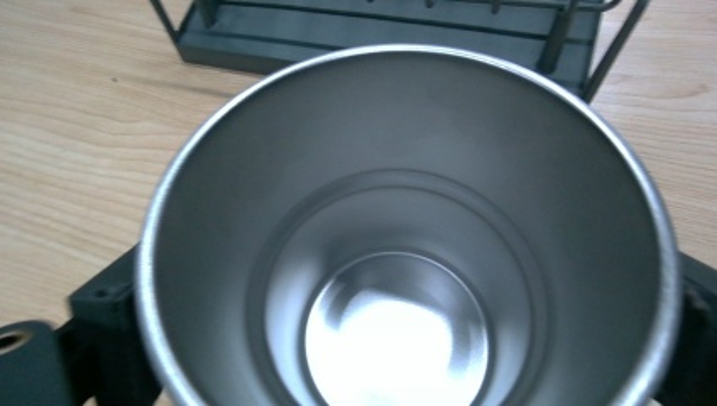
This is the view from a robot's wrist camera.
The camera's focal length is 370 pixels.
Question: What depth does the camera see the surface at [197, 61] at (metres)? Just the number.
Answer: 0.228

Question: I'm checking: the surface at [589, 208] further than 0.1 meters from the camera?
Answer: No.

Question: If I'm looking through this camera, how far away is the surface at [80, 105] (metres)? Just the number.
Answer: 0.219

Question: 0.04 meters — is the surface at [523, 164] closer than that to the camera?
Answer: No.

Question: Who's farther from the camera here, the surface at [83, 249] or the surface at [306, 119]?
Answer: surface at [83, 249]

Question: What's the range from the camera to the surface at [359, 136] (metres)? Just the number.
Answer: 0.082

